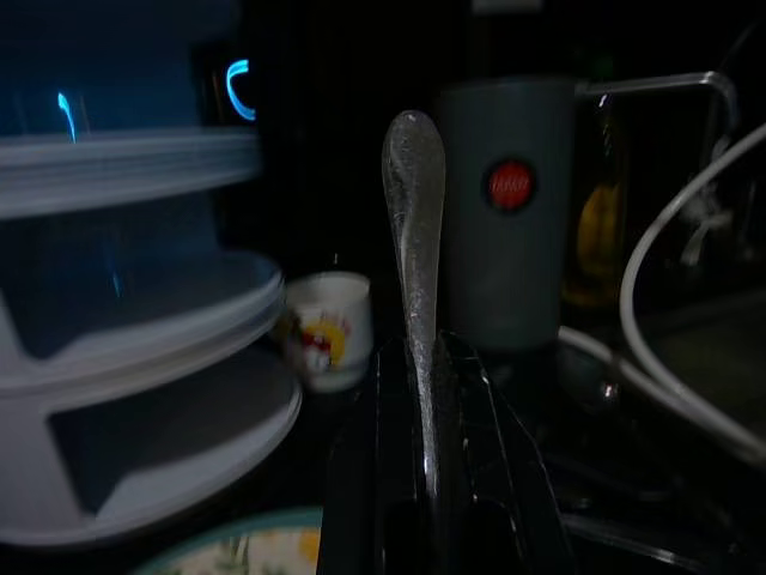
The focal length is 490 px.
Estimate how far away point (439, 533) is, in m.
0.067
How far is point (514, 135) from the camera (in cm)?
38.0
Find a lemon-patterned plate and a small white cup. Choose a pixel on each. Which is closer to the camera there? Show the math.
Lemon-patterned plate: at (278, 544), depth ≈ 22.1 cm
Small white cup: at (328, 365), depth ≈ 39.0 cm
Compare the depths: 22.1 < 39.0
Answer: lemon-patterned plate
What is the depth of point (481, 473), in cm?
6.6
